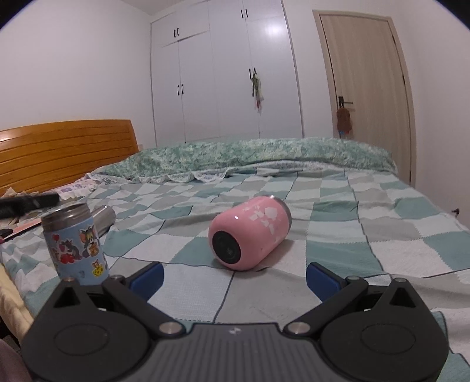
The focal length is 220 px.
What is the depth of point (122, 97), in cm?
188.7
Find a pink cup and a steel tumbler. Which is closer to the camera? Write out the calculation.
Pink cup: pixel (249, 234), depth ≈ 25.6 cm
Steel tumbler: pixel (104, 219), depth ≈ 45.4 cm
Comparison: 25.6 < 45.4
Closer to the camera: pink cup
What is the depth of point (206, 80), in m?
2.072
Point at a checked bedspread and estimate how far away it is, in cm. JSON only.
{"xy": [381, 223], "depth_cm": 33.9}
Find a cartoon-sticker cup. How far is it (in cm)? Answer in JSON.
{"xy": [75, 242], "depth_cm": 21.4}
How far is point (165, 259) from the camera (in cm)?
31.9
